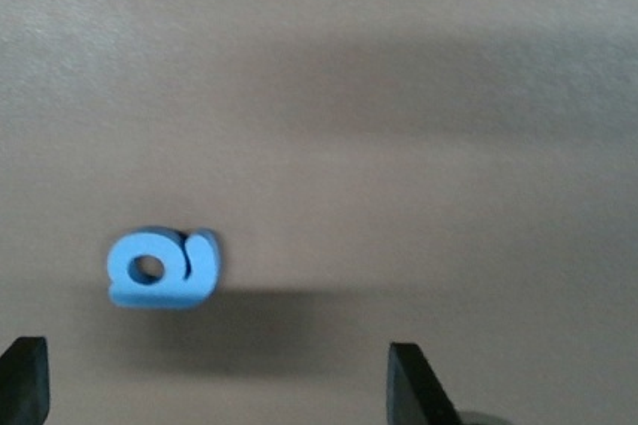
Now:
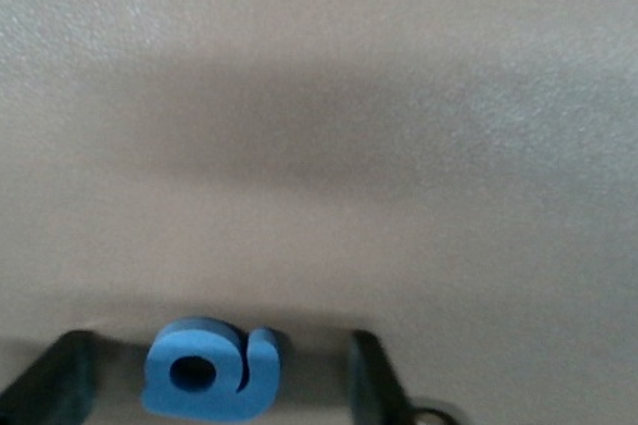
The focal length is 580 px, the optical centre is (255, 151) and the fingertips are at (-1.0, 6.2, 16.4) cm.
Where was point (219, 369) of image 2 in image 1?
[167, 265]
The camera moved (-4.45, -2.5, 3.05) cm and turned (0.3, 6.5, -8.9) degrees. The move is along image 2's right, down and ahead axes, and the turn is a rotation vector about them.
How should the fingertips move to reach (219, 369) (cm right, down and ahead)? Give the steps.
In image 1: (167, 265)
Lens distortion: small
Corrected for the turn = (167, 265) rotated by (-0.3, -6.5, 8.9) degrees = (81, 251)
Disparity in x = 81 - 219 = -138 px
Pixels from centre = 81 - 255 = -174 px
Depth = (focal length * move right - pixels from centre * move ahead) / disparity = (580 * (-4.45) - (-174) * 3.05) / (-138) = (-2581 - (-530.7)) / (-138) = -2050.3 / (-138) = 14.9 cm
Right of the camera = (x - centre x) * depth / focal length = (219 - 255) * 14.9 / 580 = -0.9 cm
Down from the camera = (y - centre y) * depth / focal length = (369 - 151) * 14.9 / 580 = 5.6 cm
From the fingertips = (right, down, depth) - fingertips = (-0.9, 5.6, 14.9) - (-1.0, 6.2, 16.4) = (0.1, -0.6, -1.5) cm
Between the fingers? yes
